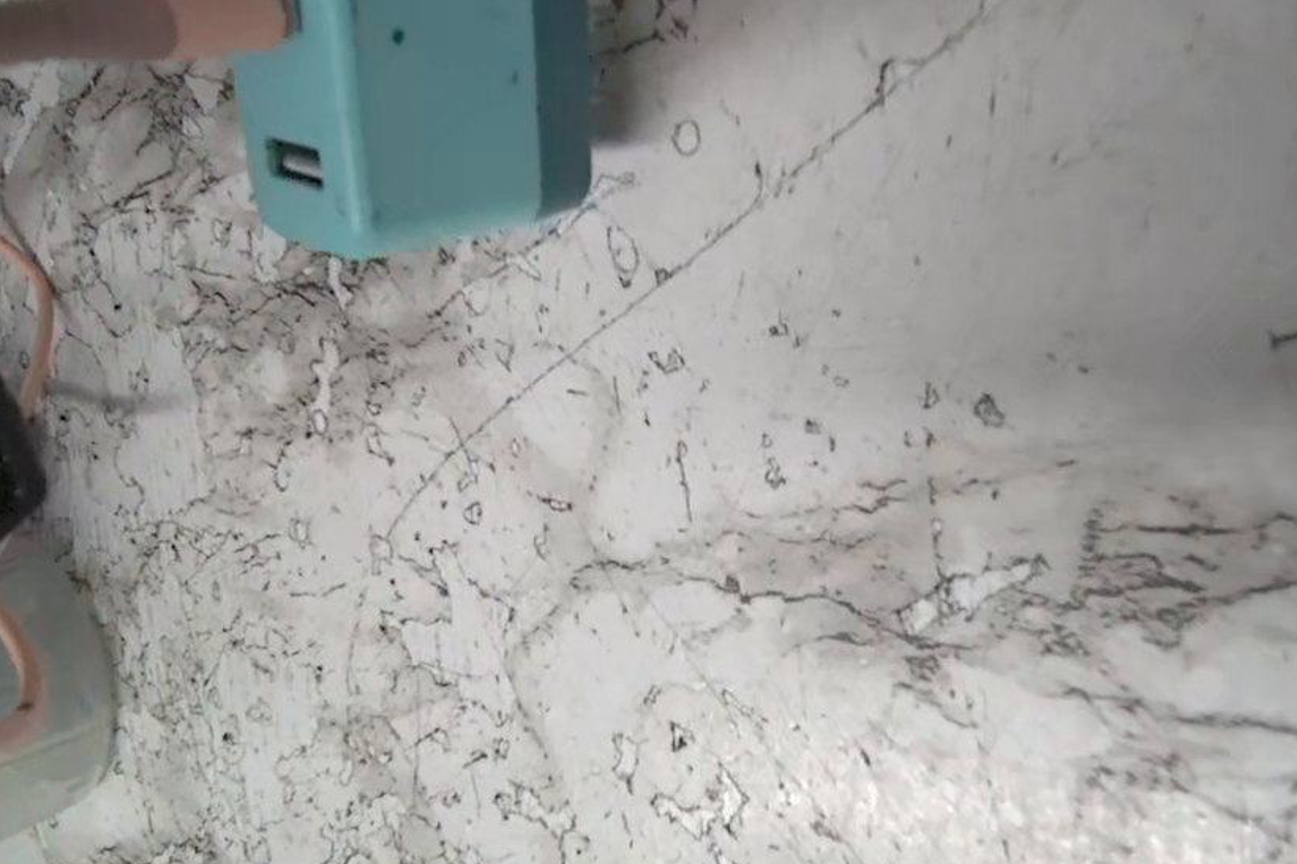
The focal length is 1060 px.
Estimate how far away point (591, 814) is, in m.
0.215
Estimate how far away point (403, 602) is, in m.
0.234
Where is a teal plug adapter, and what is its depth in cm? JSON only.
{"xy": [414, 117], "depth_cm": 14.6}
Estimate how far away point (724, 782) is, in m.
0.196
